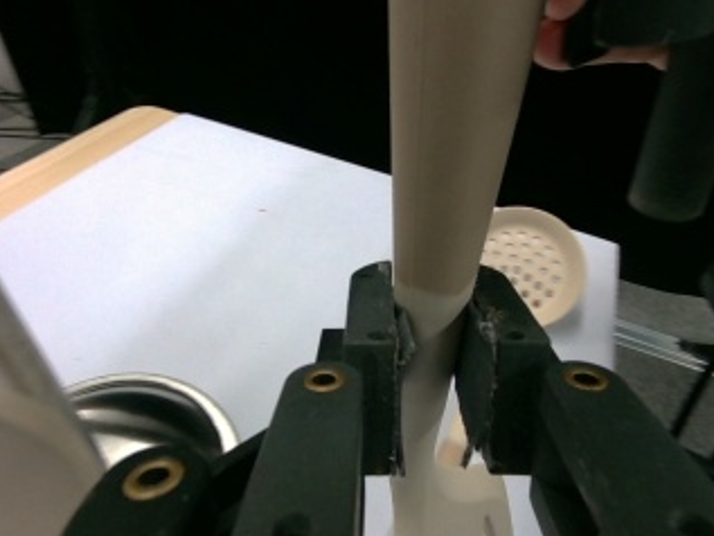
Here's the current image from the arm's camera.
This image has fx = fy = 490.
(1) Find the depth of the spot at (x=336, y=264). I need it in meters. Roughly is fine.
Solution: Around 0.42 m
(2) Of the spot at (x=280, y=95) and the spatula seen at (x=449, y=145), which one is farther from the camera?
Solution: The spot at (x=280, y=95)
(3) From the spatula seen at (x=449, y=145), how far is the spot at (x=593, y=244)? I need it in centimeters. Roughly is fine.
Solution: Around 45 cm
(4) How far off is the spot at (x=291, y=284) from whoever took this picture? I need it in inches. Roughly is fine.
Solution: Around 16 in
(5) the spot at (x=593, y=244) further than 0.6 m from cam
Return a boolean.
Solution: False
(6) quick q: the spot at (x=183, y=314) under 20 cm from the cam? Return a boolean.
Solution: False
